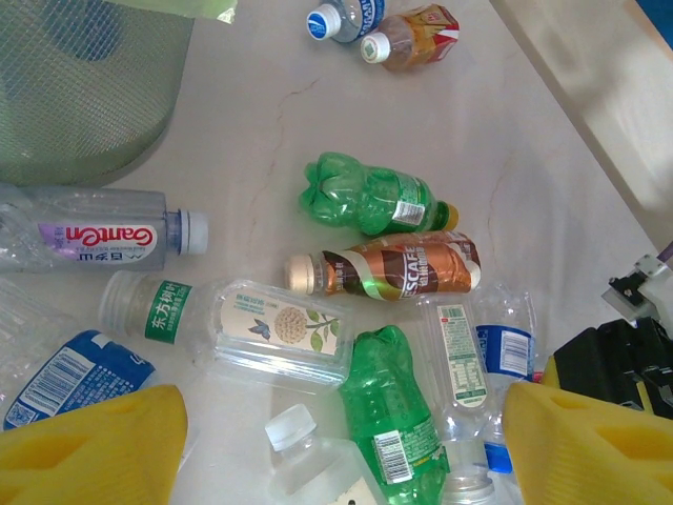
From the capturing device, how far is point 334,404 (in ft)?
1.051

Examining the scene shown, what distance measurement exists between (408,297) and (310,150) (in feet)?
0.571

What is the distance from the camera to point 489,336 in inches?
13.86

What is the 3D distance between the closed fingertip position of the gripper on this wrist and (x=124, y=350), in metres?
0.188

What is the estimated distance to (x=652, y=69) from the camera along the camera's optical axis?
0.603 m

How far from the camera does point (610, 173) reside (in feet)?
2.101

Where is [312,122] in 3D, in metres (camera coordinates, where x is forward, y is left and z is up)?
(0.423, 0.025, 0.132)

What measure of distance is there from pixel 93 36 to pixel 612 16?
732 mm

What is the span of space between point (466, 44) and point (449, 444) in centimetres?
54.6

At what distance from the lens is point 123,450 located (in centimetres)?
7.0

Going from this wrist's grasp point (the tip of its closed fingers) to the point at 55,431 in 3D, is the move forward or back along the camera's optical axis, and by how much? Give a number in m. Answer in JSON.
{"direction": "back", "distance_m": 0.022}

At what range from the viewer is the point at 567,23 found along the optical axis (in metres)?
0.675

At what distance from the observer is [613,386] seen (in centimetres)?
28.6

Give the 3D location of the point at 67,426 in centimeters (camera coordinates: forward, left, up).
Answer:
(7.2, 4.8, -3.1)

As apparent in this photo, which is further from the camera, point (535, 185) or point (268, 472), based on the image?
point (535, 185)

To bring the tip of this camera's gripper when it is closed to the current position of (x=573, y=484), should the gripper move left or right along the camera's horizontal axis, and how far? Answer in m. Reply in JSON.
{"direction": "right", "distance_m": 0.037}

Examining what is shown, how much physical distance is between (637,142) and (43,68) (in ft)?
2.508

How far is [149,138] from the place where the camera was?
31.9 cm

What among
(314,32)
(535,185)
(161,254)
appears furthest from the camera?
(535,185)

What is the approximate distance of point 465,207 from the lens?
1.528ft

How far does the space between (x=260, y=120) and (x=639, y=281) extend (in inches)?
14.36

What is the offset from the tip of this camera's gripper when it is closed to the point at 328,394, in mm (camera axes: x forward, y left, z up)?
(227, 8, -76)

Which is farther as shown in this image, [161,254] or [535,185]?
[535,185]

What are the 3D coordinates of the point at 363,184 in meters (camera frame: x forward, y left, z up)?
(0.341, -0.022, 0.055)

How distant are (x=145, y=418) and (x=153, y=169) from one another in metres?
0.297

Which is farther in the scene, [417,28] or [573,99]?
[573,99]

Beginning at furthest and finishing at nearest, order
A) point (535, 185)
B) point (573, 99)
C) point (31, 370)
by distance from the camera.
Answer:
point (573, 99)
point (535, 185)
point (31, 370)
